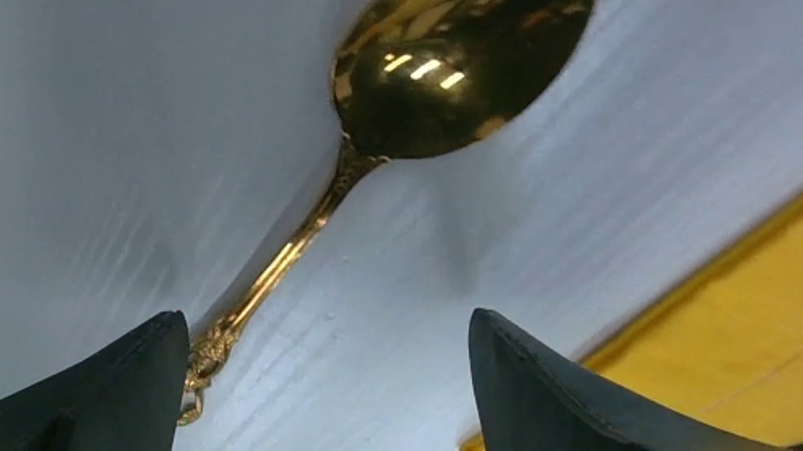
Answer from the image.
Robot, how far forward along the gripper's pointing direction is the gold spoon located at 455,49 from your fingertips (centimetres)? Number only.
1.0
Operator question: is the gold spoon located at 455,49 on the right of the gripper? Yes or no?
Yes.
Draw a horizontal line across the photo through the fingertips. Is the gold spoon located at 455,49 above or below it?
Above.
